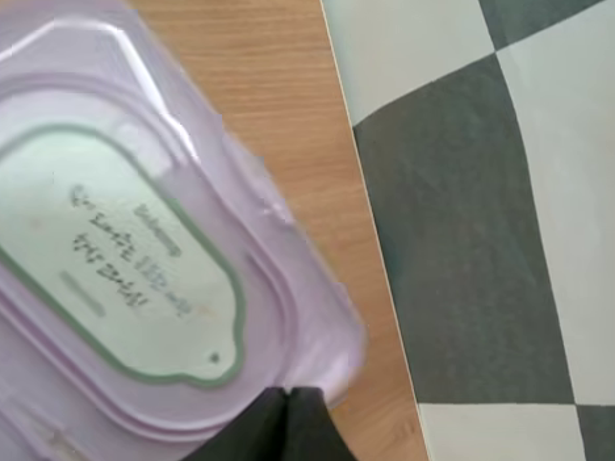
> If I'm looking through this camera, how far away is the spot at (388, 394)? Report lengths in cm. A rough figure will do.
25 centimeters
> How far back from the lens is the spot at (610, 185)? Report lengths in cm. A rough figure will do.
18 centimeters
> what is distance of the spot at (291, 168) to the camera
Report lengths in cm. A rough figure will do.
25 centimeters
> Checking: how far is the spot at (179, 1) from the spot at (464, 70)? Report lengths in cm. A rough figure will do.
13 centimeters
